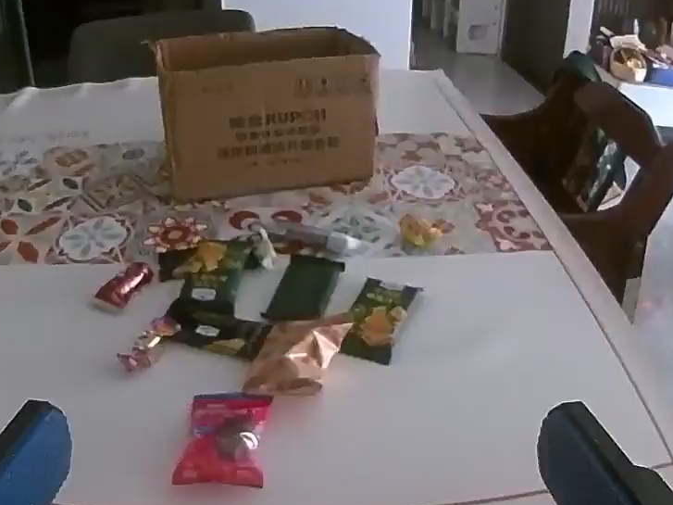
What is the depth value of the brown cardboard box @ (257, 108)?
I'd estimate 57.1 cm.
How far does the camera sit from the red hawthorn snack bag?
34.8 cm, roughly.
Width of the brown cardboard box @ (257, 108) please.
22.4 cm wide.
